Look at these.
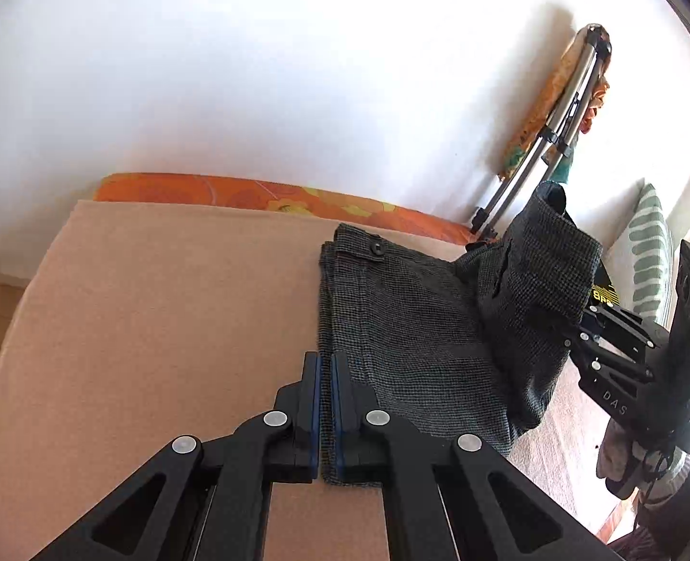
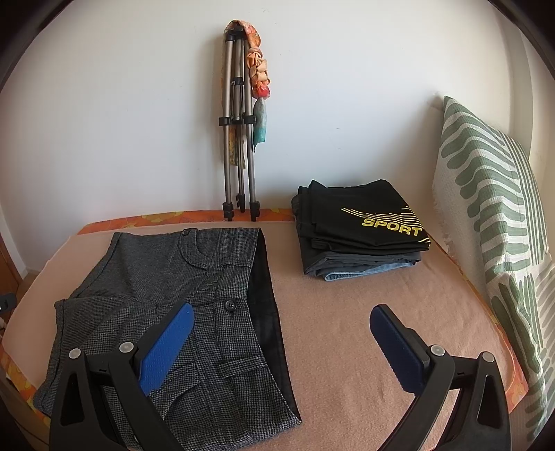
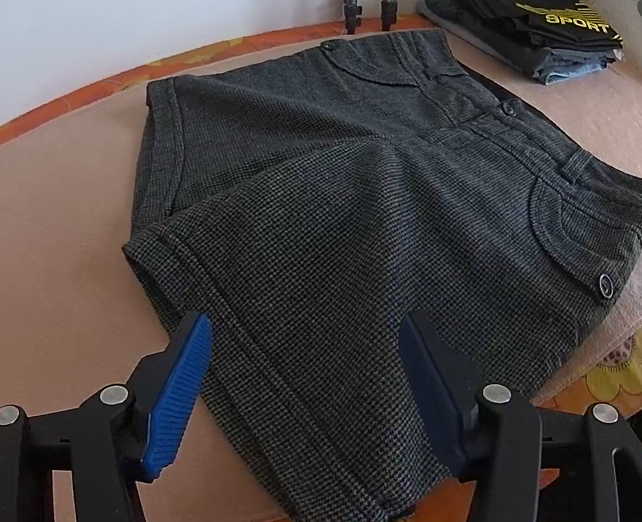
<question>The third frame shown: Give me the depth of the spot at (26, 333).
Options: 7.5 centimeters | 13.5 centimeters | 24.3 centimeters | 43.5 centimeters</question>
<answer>24.3 centimeters</answer>
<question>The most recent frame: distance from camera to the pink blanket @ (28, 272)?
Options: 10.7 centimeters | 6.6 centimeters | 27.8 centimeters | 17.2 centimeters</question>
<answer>27.8 centimeters</answer>
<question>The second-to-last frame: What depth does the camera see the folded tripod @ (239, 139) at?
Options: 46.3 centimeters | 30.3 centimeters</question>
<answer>46.3 centimeters</answer>
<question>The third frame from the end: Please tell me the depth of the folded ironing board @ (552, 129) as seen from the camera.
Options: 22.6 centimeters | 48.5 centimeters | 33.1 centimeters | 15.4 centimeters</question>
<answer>33.1 centimeters</answer>
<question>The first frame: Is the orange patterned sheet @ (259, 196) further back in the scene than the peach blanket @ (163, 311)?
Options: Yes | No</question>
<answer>Yes</answer>
